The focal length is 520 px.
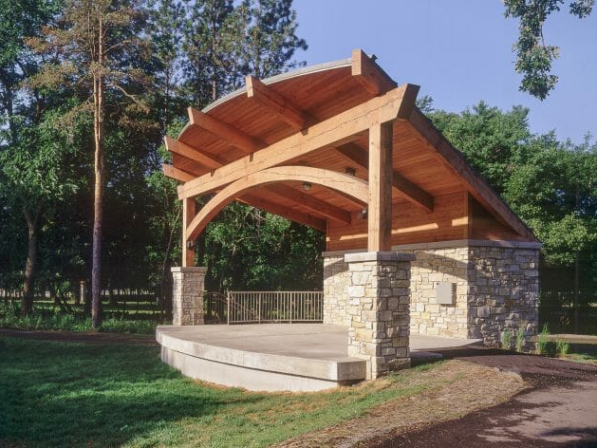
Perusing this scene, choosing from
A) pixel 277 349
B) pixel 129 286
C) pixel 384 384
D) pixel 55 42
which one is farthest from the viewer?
pixel 129 286

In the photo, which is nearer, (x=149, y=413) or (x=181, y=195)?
(x=149, y=413)

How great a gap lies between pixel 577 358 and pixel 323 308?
284 inches

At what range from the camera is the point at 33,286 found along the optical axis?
2054 cm

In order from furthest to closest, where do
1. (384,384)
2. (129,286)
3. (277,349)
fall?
1. (129,286)
2. (277,349)
3. (384,384)

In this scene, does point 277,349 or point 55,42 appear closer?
point 277,349

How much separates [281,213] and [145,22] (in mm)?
9748

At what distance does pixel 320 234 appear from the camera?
68.8 ft

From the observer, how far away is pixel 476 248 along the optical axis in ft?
35.0

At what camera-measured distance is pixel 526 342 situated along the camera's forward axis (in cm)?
1116

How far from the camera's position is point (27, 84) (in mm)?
17534

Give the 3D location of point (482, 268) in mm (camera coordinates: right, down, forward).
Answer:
(3772, 904, 10706)

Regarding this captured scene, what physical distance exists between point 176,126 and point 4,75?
25.0ft

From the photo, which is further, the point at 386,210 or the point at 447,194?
the point at 447,194

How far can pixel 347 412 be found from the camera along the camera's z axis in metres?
5.88

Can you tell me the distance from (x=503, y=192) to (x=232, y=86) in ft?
40.0

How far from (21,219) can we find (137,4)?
9.65m

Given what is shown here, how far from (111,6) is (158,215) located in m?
8.43

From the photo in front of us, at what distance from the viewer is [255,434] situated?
5948mm

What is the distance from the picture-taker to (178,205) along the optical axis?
2073 cm

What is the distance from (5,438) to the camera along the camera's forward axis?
6.62 m

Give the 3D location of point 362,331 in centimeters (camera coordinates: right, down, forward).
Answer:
(89, 151, 731)

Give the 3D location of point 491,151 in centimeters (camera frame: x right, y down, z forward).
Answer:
(818, -308, 2217)
